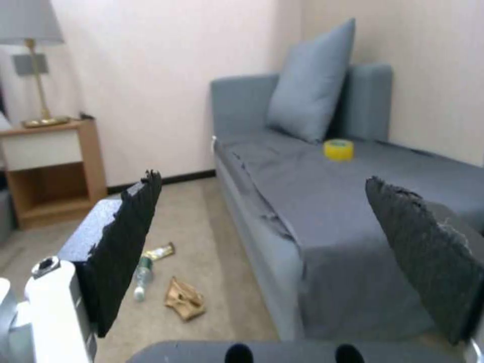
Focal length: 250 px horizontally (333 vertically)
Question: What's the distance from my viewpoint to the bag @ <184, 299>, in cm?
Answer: 86.4cm

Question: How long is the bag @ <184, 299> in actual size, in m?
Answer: 0.154m

